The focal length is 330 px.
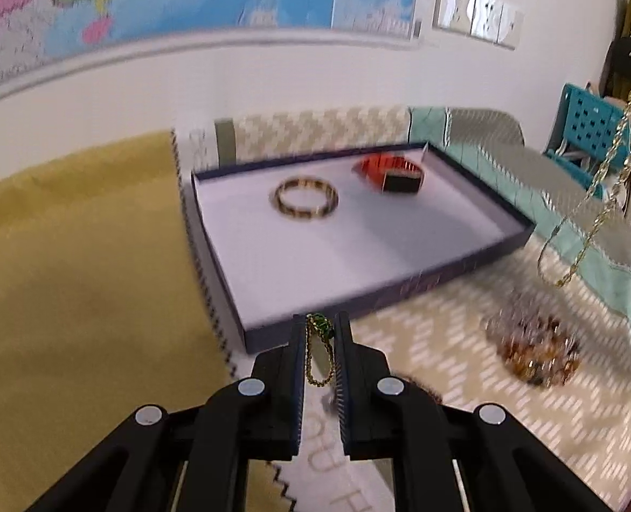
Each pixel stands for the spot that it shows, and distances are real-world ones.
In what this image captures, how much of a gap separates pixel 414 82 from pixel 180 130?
354mm

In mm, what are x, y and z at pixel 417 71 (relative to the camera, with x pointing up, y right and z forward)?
(285, 160, 439)

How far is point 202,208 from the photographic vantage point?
0.30m

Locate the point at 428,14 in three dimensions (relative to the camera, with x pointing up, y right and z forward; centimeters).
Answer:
(36.0, 17.0, 37.7)

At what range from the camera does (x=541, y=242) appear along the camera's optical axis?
0.31 m

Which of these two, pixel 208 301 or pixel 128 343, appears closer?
pixel 128 343

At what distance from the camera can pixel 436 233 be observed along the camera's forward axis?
0.30 meters

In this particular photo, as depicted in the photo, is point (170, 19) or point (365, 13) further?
point (365, 13)

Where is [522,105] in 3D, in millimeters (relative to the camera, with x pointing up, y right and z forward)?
(349, 488, 604)

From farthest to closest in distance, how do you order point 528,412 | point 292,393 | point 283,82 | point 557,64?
1. point 557,64
2. point 283,82
3. point 528,412
4. point 292,393

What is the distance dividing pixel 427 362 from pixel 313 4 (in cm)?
39.6

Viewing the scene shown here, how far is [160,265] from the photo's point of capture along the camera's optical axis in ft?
0.81

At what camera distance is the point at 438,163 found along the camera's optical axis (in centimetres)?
39.0

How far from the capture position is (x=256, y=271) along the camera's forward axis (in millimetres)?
249

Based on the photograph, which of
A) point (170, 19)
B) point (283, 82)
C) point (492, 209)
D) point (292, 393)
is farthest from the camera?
point (283, 82)

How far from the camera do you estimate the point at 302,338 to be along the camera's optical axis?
109 mm

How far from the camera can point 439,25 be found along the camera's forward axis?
39.3cm

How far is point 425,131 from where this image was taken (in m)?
0.49

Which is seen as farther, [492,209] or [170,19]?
[492,209]

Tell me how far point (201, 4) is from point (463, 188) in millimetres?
367

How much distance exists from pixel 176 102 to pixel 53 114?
151 millimetres

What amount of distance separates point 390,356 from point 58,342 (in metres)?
0.23

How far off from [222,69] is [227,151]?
0.324 feet
